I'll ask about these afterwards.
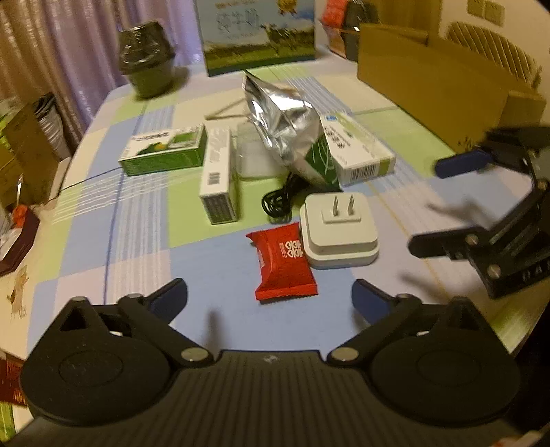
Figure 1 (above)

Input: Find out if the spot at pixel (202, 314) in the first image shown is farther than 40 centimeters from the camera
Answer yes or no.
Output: no
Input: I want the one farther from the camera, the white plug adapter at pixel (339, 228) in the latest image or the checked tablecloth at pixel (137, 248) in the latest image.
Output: the checked tablecloth
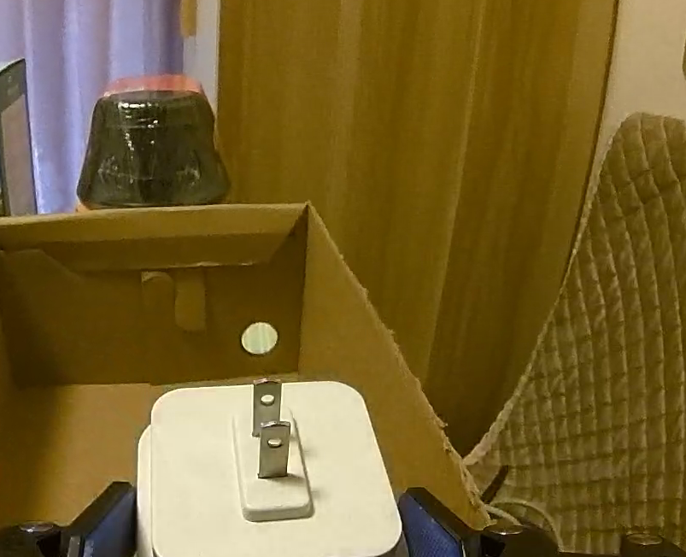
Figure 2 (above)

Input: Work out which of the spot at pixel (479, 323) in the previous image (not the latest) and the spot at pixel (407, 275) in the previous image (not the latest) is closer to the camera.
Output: the spot at pixel (479, 323) in the previous image (not the latest)
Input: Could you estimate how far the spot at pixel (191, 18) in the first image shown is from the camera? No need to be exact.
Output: 104 centimeters
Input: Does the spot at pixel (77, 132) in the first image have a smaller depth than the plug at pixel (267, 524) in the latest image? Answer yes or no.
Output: no
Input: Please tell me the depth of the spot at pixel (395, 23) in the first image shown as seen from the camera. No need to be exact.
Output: 65 centimeters
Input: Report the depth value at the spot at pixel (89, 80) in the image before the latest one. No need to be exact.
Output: 104 centimeters
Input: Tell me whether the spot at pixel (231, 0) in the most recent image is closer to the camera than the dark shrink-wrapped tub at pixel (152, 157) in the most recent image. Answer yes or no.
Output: no
